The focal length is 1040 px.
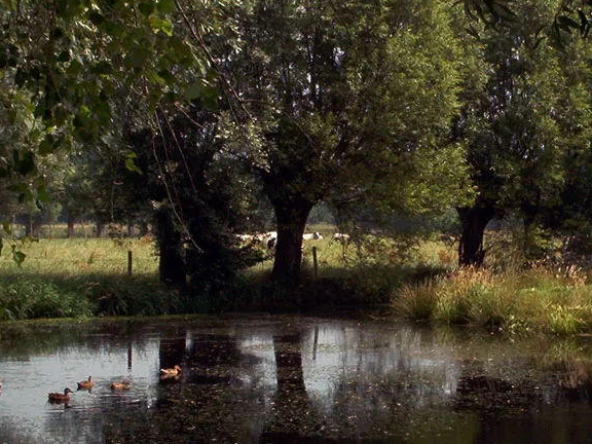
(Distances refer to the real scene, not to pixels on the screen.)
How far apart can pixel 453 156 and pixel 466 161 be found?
1334 mm

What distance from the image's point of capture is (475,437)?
10.1m

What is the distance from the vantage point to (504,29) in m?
24.1

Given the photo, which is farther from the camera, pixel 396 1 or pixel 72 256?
pixel 72 256

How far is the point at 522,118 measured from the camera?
23.5m

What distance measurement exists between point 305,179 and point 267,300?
2905 mm

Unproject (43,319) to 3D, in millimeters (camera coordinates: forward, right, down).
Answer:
(19799, -4730, 1815)

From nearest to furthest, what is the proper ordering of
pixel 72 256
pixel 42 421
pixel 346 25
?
1. pixel 42 421
2. pixel 346 25
3. pixel 72 256

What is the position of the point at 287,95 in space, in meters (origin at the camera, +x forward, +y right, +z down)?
(20.95, -0.18, -2.57)

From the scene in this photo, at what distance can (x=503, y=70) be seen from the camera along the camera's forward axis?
2452 cm

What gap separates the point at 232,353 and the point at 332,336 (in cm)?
258

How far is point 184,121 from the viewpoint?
53.0 feet

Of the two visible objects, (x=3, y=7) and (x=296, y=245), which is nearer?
(x=3, y=7)

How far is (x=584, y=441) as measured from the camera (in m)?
9.88

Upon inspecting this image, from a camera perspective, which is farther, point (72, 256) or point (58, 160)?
point (72, 256)

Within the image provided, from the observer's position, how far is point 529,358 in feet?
48.6

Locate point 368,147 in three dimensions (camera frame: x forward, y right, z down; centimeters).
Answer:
(2090, 147, -151)

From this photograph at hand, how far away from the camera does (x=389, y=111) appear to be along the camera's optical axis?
20.6 m

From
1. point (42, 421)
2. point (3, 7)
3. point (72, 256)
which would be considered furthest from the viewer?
point (72, 256)

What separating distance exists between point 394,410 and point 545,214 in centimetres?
1505

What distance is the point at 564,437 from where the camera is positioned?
1008cm

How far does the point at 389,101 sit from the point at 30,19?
15.5 m

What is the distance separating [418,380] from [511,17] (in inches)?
377
